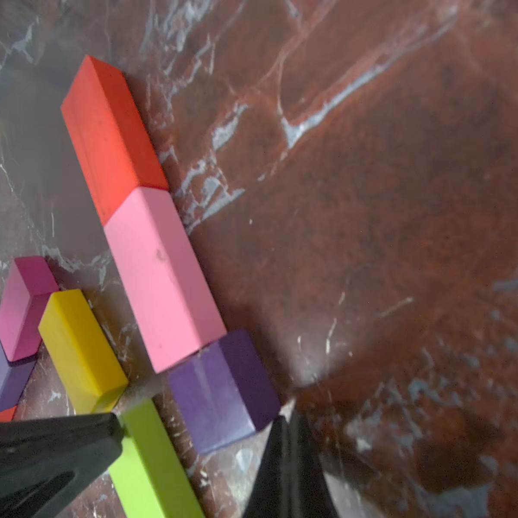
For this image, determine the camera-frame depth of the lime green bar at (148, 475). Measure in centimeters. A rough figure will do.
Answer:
About 12 centimeters
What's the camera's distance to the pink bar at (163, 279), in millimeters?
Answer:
About 103 millimeters
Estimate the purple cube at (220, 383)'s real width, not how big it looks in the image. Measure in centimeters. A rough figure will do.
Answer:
About 3 centimeters
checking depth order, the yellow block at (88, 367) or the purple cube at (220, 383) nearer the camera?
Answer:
The purple cube
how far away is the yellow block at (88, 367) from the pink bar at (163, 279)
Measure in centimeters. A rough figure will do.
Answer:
About 7 centimeters
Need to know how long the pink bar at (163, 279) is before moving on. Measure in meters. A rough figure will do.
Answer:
About 0.06 meters
